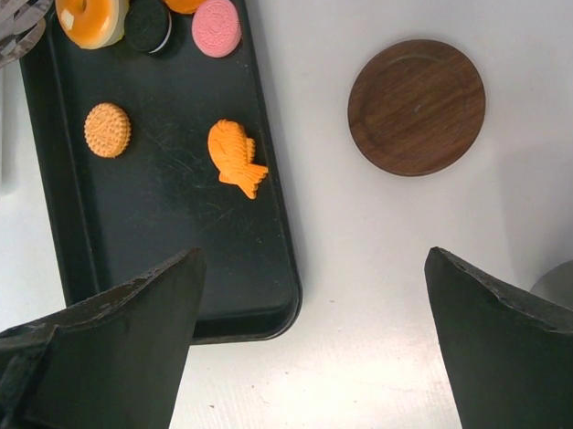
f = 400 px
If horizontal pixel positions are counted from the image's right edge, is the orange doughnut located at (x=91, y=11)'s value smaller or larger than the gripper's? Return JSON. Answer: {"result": "larger"}
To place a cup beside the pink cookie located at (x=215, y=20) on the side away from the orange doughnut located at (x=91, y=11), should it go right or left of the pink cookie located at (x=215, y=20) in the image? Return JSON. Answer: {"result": "right"}
